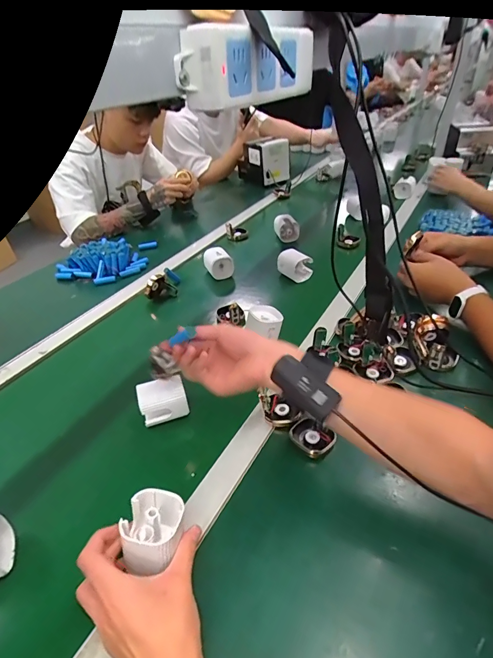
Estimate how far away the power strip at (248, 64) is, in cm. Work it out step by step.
Opposite edges: (174, 67), (312, 67)
Actual size ≈ 11.3 cm
Size in pixels = 312 - 174 = 138 px
Focal length ≈ 380 px
Depth = focal length × actual size / size in pixels = 380 × 11.3 / 138 = 31.1 cm
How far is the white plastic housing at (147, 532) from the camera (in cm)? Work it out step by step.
Opposite edges: (150, 488), (150, 576)
Actual size ≈ 8.5 cm
Size in pixels = 576 - 488 = 88 px
Depth = focal length × actual size / size in pixels = 380 × 8.5 / 88 = 36.7 cm
